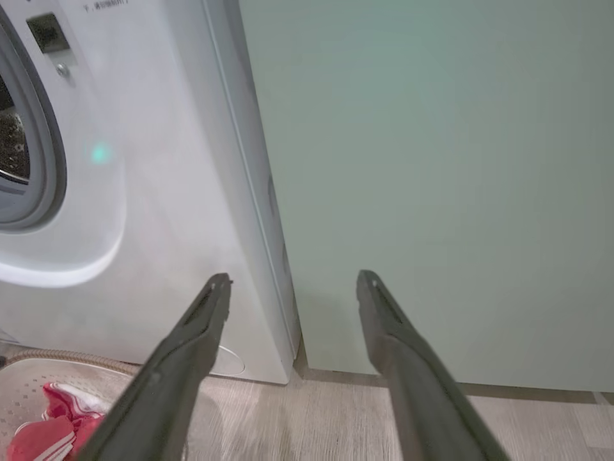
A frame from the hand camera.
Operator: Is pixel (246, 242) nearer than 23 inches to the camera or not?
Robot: yes
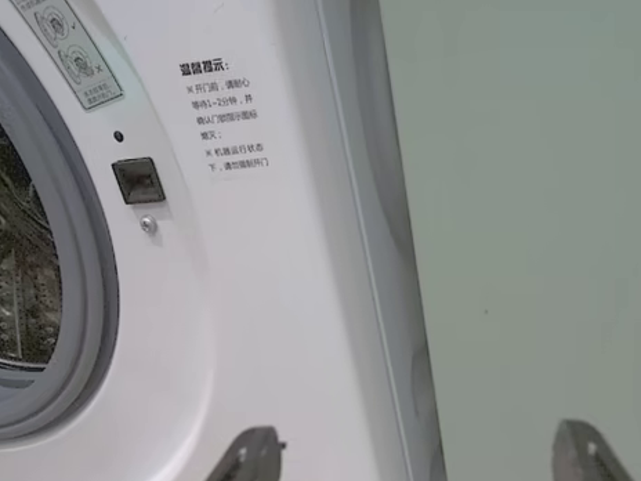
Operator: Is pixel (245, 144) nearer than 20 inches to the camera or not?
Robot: yes
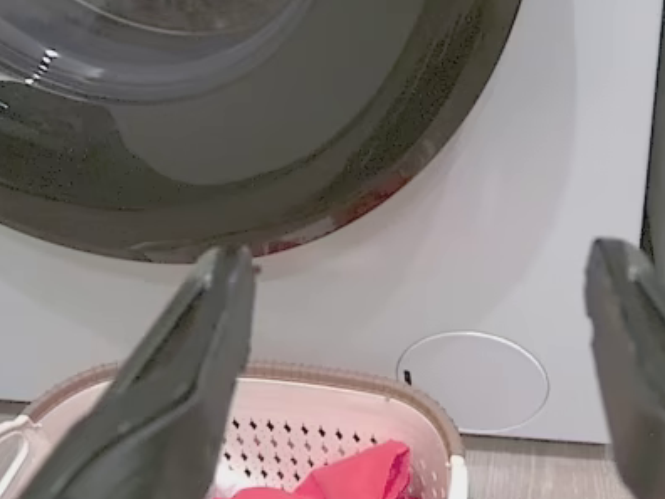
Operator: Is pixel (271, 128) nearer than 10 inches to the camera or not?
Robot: no
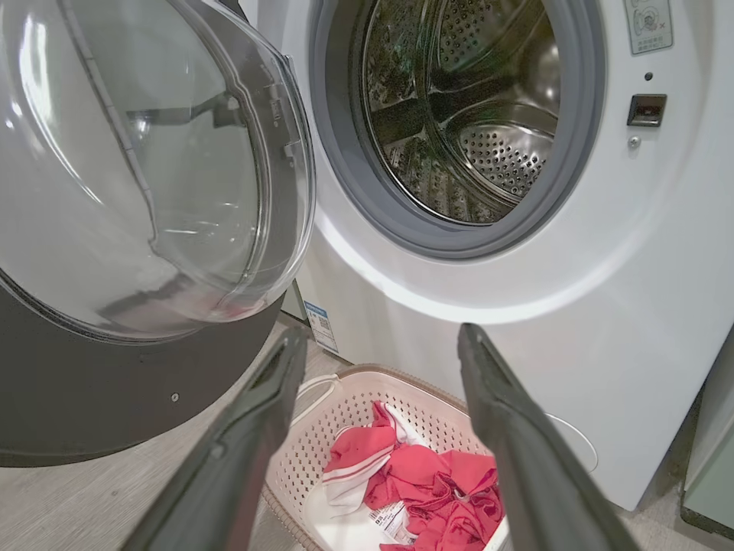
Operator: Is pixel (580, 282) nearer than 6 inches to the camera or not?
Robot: no
